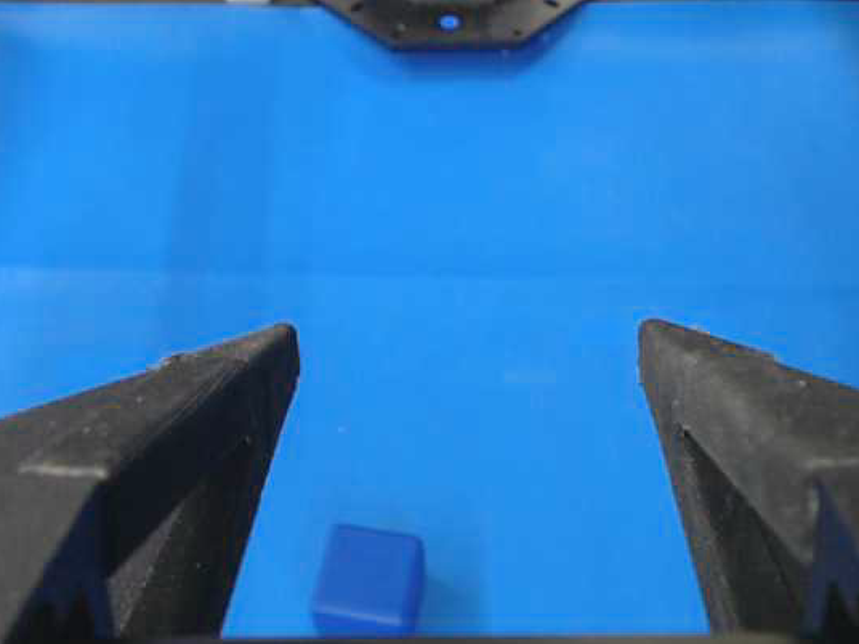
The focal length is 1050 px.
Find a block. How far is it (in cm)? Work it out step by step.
Pixel: (369, 580)
Edges: (319, 576), (423, 593)
Size in pixels = sqrt((423 - 319)^2 + (593 - 576)^2) = 105 px
Physical size: about 4.5 cm
Distance from the camera = focal length * physical size / size in pixels = 1050 * 4.5 / 105 = 45.0 cm
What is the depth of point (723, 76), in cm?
65.9
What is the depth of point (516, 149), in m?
0.618
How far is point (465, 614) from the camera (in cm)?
44.8
